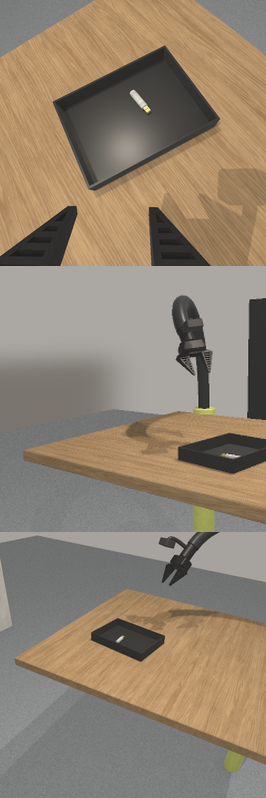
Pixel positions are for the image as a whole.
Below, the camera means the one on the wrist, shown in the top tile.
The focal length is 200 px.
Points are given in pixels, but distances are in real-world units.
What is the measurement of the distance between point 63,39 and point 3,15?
1881 mm

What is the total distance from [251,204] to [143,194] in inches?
6.21

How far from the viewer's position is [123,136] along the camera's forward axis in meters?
0.34

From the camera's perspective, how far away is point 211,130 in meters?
0.33

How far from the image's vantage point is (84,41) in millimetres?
431

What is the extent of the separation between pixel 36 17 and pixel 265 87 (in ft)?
6.44

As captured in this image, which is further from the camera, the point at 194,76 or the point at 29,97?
the point at 29,97

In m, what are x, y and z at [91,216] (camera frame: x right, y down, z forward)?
(-0.064, 0.129, 0.311)

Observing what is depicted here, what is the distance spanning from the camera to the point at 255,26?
1437 millimetres

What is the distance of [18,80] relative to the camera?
0.42 m

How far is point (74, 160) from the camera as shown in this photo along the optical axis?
1.131 feet

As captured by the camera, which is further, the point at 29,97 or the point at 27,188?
the point at 29,97

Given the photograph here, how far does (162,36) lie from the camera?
0.41m

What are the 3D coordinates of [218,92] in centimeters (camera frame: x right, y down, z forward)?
(15.2, -7.2, 35.5)

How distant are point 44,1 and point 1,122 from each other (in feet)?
6.20

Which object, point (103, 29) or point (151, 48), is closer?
point (151, 48)

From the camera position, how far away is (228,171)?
1.014 ft

